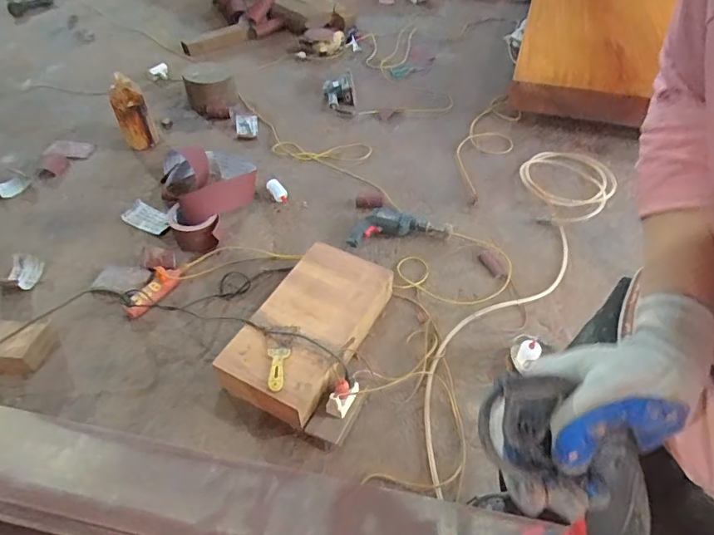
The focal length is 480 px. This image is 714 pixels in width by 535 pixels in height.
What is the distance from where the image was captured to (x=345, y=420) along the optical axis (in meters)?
1.31

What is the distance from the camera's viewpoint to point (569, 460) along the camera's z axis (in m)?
0.28

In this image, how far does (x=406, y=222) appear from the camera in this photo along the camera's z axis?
1787mm

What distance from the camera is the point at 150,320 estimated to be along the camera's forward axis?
152.7 centimetres

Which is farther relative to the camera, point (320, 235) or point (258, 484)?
point (320, 235)

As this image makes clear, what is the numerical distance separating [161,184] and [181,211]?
0.35 m

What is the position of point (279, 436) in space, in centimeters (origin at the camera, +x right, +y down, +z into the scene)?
(-20.9, 45.7, 131.0)

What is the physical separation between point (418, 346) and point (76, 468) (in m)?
1.08

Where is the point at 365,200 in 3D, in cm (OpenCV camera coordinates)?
(3.3, -26.4, 190.8)

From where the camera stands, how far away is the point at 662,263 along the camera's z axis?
1.047 ft

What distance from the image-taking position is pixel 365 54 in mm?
2730

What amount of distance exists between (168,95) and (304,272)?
169.1 cm

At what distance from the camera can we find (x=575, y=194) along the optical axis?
1.93 meters

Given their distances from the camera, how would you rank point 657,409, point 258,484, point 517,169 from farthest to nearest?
point 517,169
point 258,484
point 657,409

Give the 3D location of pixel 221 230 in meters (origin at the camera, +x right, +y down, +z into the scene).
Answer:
(-0.484, -0.132, 1.730)

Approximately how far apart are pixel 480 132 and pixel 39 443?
2.10m

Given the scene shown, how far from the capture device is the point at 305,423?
128.9 cm

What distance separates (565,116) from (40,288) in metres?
2.24

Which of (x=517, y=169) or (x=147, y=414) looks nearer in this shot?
(x=147, y=414)

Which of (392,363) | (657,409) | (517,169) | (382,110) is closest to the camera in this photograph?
(657,409)

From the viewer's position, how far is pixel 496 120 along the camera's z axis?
228.6 centimetres

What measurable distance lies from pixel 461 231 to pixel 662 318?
150.5 centimetres

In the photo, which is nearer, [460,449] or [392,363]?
[460,449]
